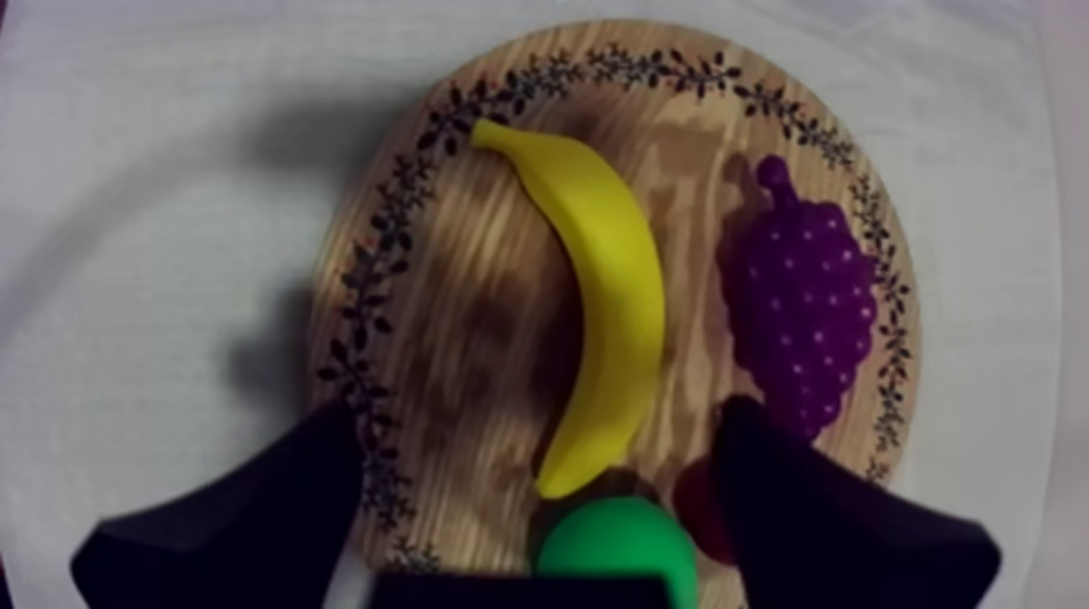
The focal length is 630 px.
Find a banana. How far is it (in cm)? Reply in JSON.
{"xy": [576, 188], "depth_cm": 22.8}
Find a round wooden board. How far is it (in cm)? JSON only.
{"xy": [448, 324], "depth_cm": 24.0}
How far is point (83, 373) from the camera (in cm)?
19.9
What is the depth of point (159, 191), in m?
0.207
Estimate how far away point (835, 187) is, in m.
0.292
